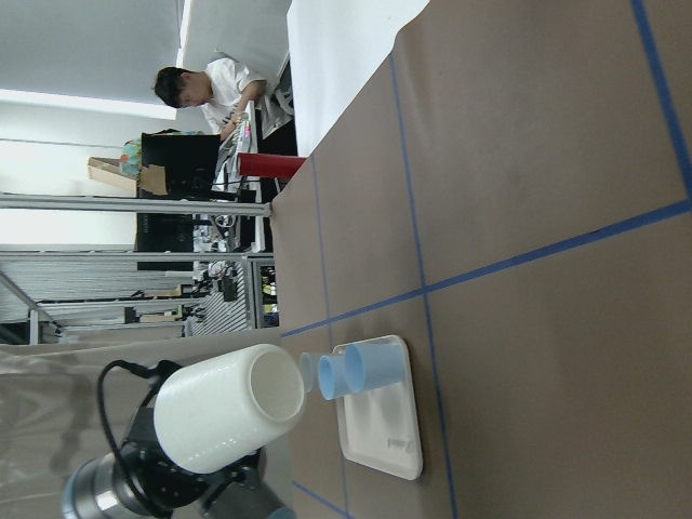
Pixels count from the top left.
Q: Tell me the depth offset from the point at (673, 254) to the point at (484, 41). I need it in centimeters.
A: I'd say 20.7cm.
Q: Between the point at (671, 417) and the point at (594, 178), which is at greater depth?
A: I'd go with the point at (594, 178).
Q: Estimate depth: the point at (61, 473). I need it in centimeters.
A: Estimated at 167.0cm.
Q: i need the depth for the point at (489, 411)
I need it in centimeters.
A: 60.7cm from the camera.
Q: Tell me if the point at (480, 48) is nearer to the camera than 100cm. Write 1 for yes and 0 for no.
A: 1
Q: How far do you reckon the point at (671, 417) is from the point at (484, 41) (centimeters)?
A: roughly 45.1cm
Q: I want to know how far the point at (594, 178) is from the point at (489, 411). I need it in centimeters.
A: It comes to 30.1cm.
